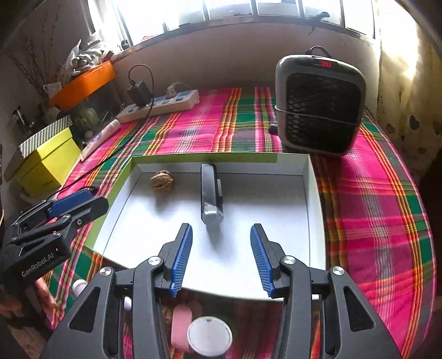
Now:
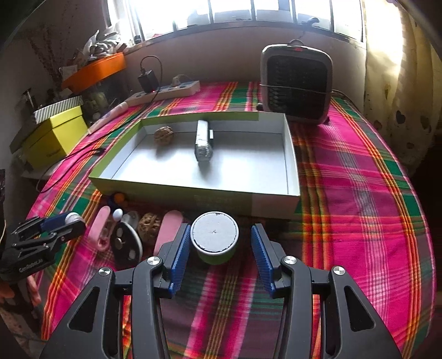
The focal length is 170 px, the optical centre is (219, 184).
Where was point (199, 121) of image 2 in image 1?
[204, 166]
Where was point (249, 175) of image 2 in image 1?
hidden
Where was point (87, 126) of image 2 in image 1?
[80, 149]
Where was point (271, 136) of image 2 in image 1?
[291, 180]
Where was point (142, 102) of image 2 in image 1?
[136, 118]
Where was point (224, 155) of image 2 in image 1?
[237, 213]
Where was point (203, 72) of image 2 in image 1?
[201, 77]
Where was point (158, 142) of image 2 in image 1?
[157, 191]
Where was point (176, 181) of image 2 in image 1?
hidden
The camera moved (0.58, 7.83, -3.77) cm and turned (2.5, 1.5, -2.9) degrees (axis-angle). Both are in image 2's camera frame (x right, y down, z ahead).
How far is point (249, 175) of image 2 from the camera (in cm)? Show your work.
Match in image 1: hidden, so can't triangulate
Estimated depth ≈ 18.8 cm
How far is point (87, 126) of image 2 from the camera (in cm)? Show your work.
Match in image 1: (80, 149)
Lens distortion: too large to triangulate
Estimated depth ≈ 43.3 cm
